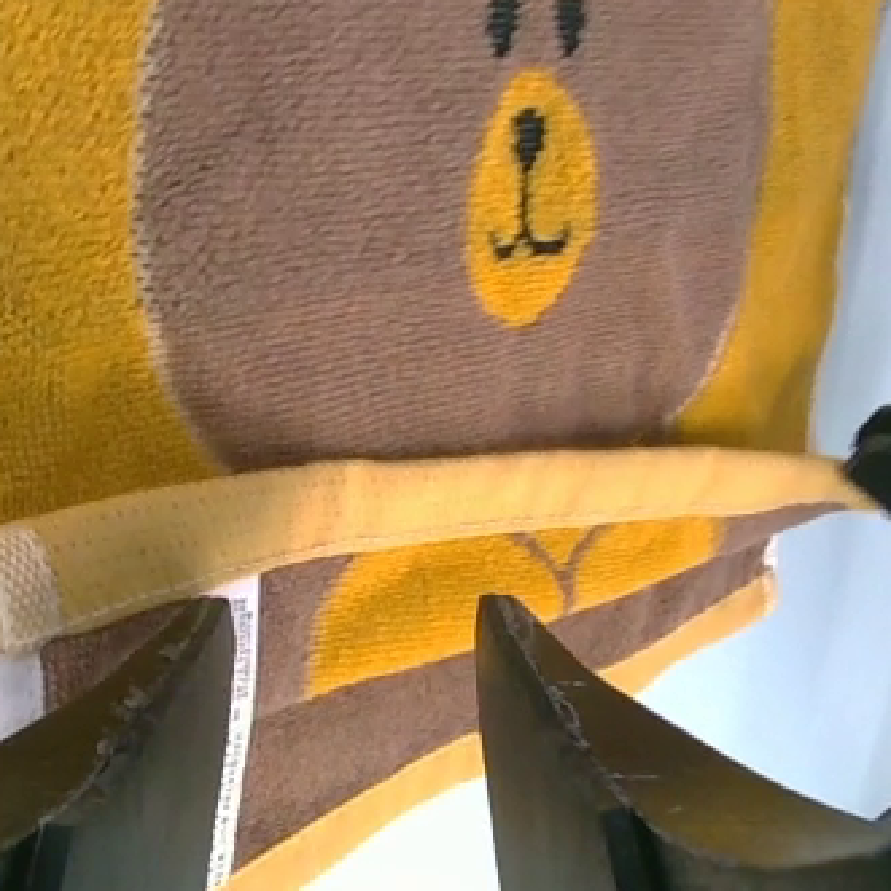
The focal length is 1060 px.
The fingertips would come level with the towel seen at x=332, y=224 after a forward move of 2.2 inches.
